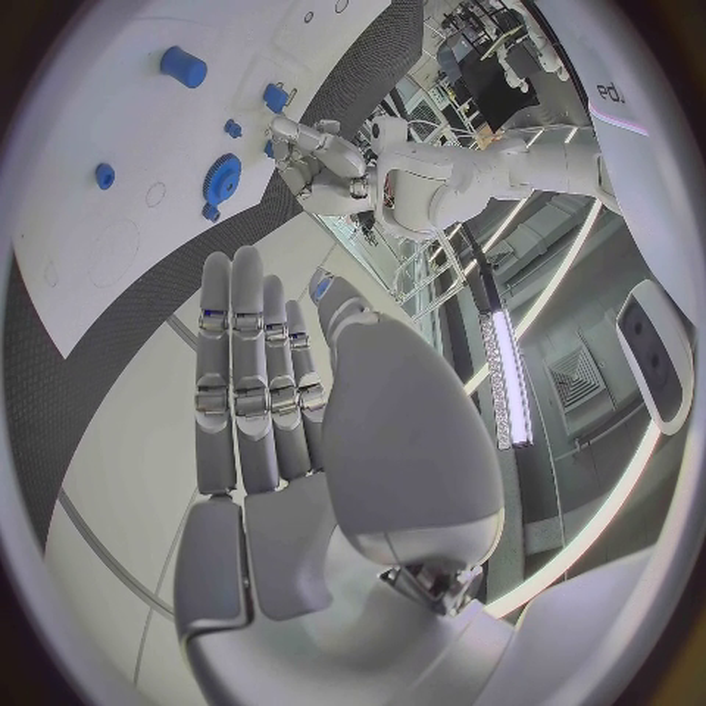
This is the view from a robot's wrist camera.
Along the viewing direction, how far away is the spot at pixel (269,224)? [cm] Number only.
51.6

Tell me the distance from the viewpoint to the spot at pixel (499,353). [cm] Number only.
53.6

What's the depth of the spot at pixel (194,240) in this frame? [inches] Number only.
9.6

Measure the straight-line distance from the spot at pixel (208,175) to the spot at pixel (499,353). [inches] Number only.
30.8

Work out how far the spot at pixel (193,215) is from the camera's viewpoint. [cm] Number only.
20.1

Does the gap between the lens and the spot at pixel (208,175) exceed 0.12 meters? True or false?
true

